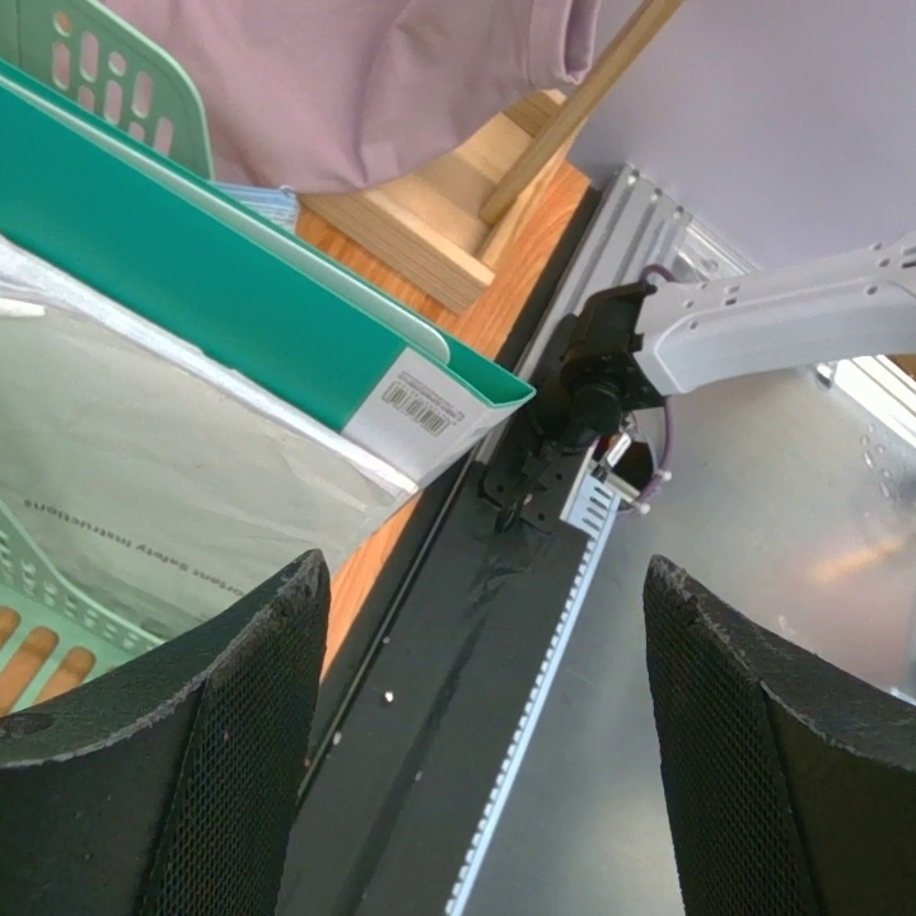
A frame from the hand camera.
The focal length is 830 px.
To get the white notebook near 174,481 out of the picture by the longest sideways route, do I slide it left or right? Format: JSON
Answer:
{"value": "right"}
To get the white notebook near 174,481 more centred, should the arm rotate the camera a bit right? Format: JSON
Answer:
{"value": "no"}
